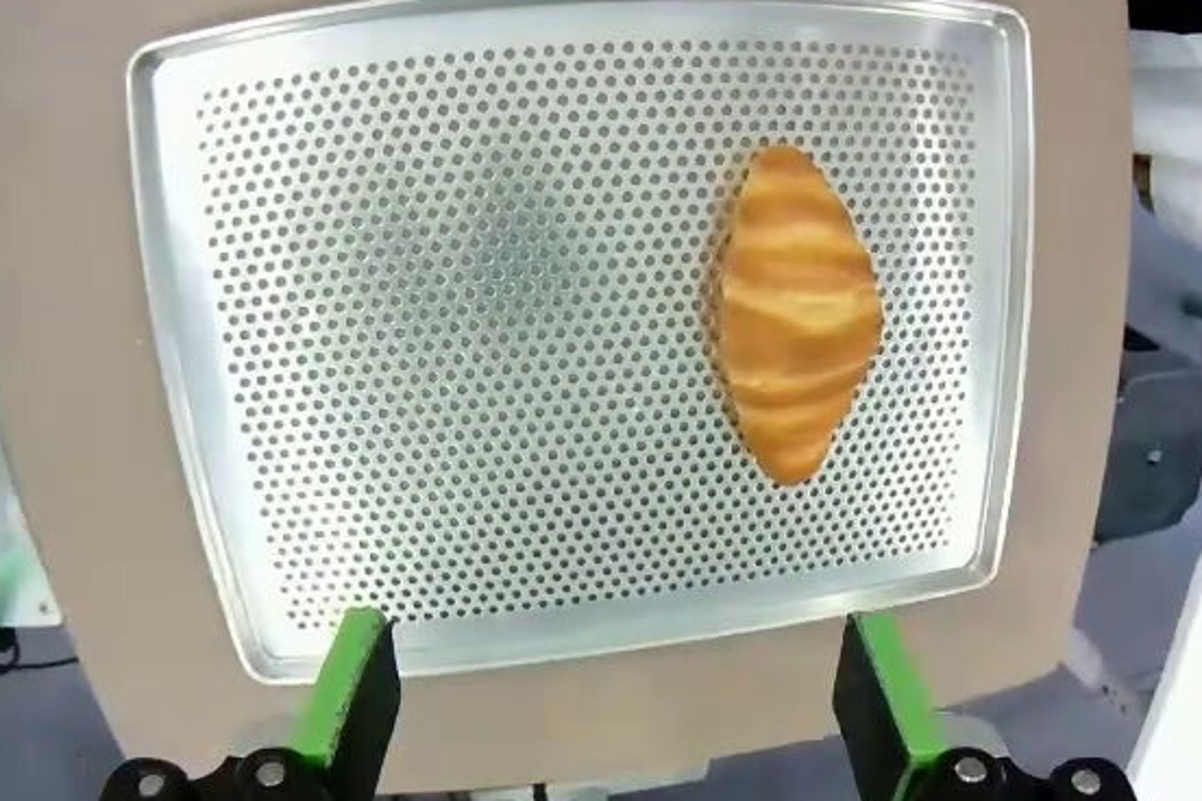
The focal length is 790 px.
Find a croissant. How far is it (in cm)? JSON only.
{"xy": [793, 312], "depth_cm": 30.2}
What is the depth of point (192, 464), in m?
0.324
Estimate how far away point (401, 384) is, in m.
0.336
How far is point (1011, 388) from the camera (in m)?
0.374
